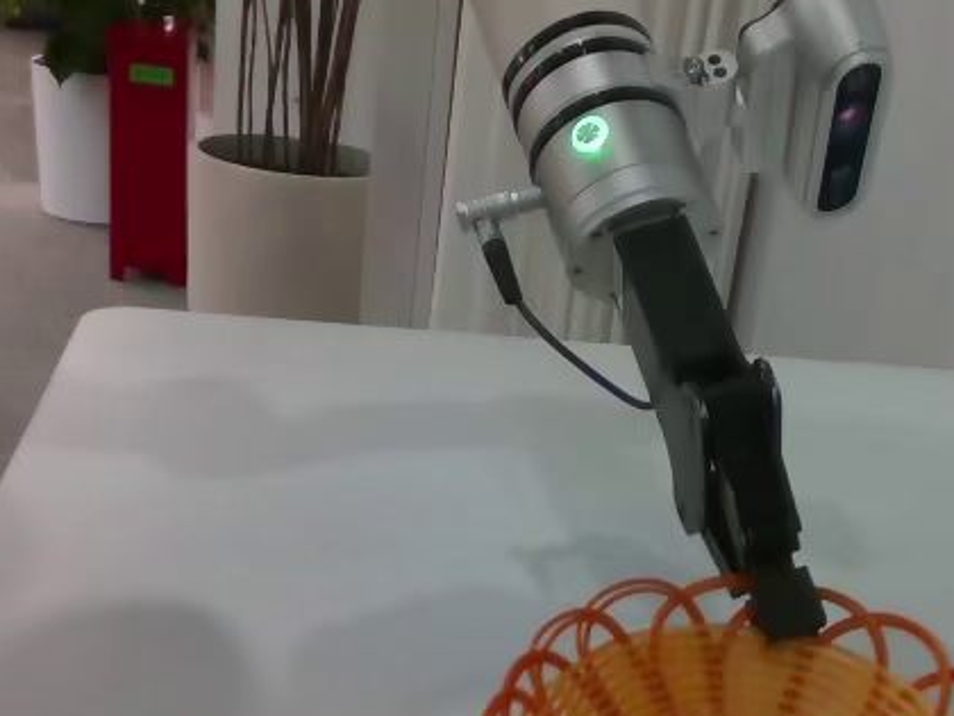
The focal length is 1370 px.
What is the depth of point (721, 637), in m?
0.44
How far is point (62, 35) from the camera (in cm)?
260.2
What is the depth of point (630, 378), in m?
0.83
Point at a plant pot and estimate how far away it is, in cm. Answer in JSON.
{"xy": [275, 239], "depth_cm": 216.6}
